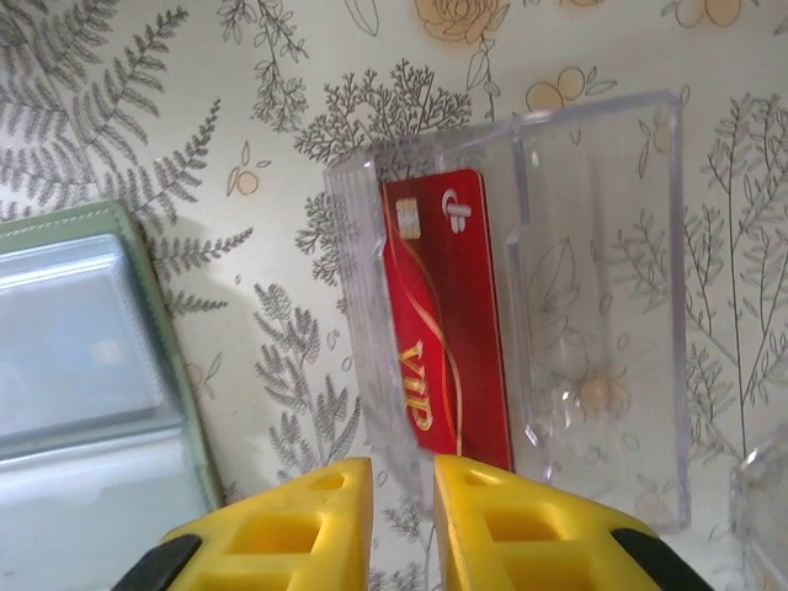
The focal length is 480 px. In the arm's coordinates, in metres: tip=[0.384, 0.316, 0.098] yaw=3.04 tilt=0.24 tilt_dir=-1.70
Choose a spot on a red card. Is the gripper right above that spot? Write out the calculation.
Red card: at (446, 334)
Where the gripper would land: (399, 374)
Gap right in the image ≈ 0.013 m
Gap up in the image ≈ 0.016 m
Image right, in the arm's axes = (cos(yaw), sin(yaw)) = (cos(3.04), sin(3.04)) = (-0.995, 0.101)
Image up, in the arm's axes = (-sin(yaw), cos(yaw)) = (-0.101, -0.995)
Move = gap right × image right + gap up × image up = 0.013 × (-0.995, 0.101) + 0.016 × (-0.101, -0.995) = (-0.015, -0.015) m
Goal = tip + move = (0.384, 0.316) + (-0.015, -0.015) = (0.369, 0.301) m
Distance to move = √((-0.015)² + (-0.015)²) = 0.021 m
Lined up (within 0.02 m)? 0.021 ≥ 0.02, so no
